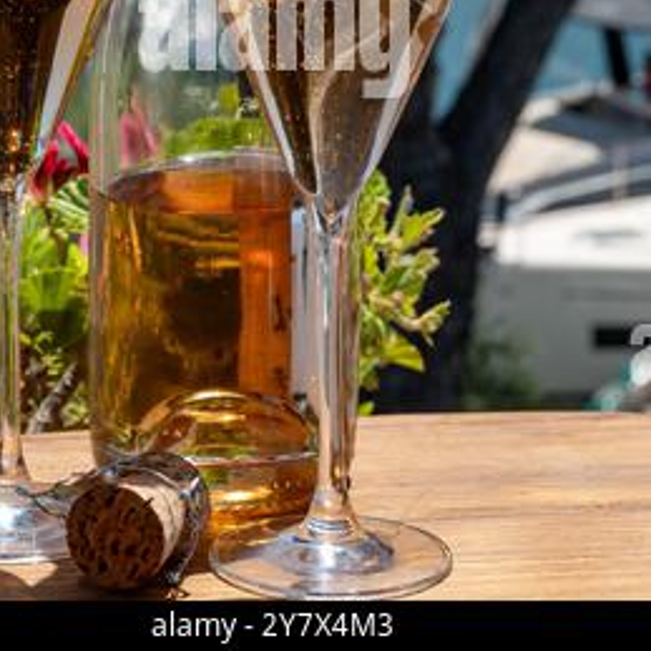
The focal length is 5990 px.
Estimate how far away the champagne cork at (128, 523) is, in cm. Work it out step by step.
Endpoints: (65, 523), (207, 523)
Physical size ≈ 4.1 cm
Apparent size = 207 - 65 = 142 px
Depth = focal length * physical size / apparent size = 5990 * 4.1 / 142 = 173.0 cm
